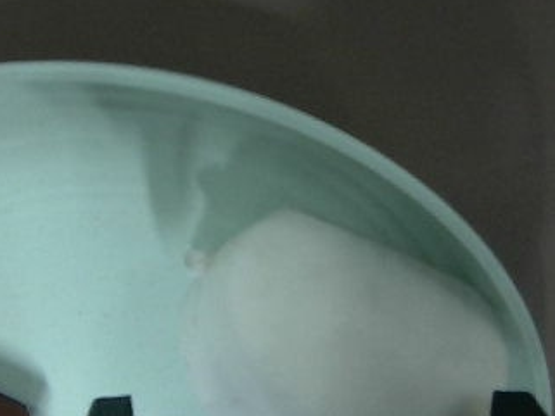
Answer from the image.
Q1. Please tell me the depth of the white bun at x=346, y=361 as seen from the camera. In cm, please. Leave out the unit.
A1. 15.9

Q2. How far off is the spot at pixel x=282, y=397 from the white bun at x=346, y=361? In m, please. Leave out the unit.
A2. 0.014

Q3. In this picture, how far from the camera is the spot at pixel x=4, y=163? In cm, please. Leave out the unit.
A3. 16.6

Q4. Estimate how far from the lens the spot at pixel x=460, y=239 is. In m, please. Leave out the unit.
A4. 0.155

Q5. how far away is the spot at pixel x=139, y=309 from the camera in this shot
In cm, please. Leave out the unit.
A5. 19.0

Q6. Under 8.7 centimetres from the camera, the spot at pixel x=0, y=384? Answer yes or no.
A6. No

